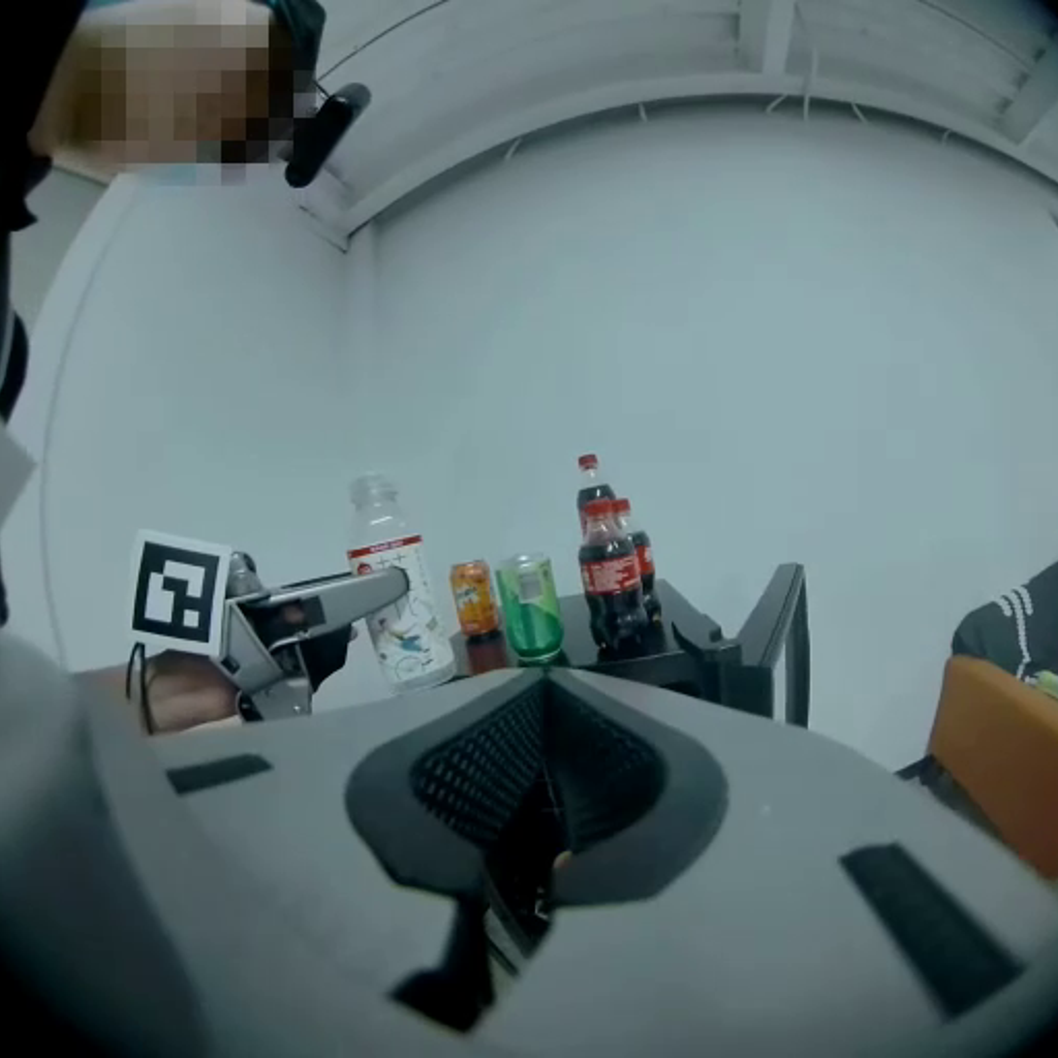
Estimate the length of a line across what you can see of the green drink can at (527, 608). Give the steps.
Real size ≈ 6.1 cm
Edges: (504, 613), (559, 602)
Size in pixels = √((559 − 504)² + (613 − 602)²) = 56 px
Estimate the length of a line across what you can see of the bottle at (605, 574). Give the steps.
Real size ≈ 5.3 cm
Edges: (584, 579), (637, 569)
Size in pixels = √((637 − 584)² + (579 − 569)²) = 54 px
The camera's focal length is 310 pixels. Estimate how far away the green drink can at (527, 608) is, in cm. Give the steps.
Distance = focal length × real size ÷ size in pixels = 310 × 6.1 ÷ 56 = 33.8 cm
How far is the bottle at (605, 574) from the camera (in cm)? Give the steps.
Distance = focal length × real size ÷ size in pixels = 310 × 5.3 ÷ 54 = 30.4 cm
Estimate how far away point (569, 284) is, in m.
0.811
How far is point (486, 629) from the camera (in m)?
0.446
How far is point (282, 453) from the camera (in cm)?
74.7
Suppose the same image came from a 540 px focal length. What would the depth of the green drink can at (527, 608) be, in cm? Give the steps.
Distance = focal length × real size ÷ size in pixels = 540 × 6.1 ÷ 56 = 58.8 cm
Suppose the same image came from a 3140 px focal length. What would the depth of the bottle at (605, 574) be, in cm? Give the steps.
Distance = focal length × real size ÷ size in pixels = 3140 × 5.3 ÷ 54 = 308.2 cm
